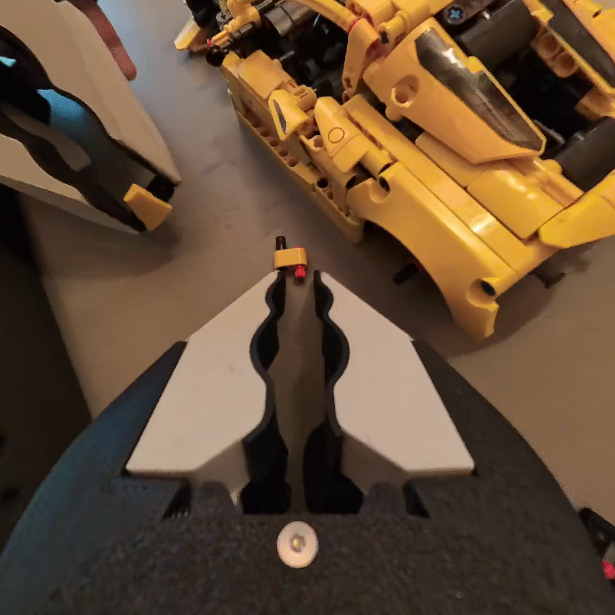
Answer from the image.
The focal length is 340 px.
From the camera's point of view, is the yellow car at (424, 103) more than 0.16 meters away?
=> No.
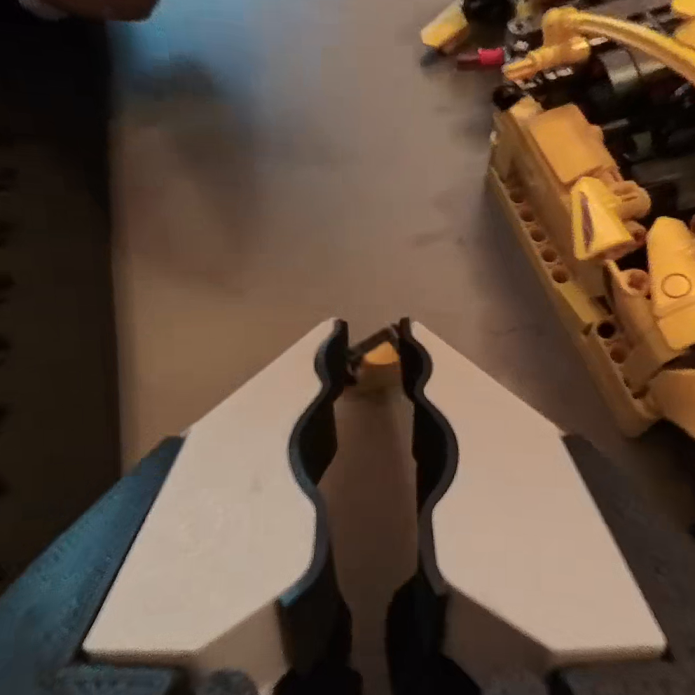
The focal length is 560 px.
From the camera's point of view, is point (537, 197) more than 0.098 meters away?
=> Yes.
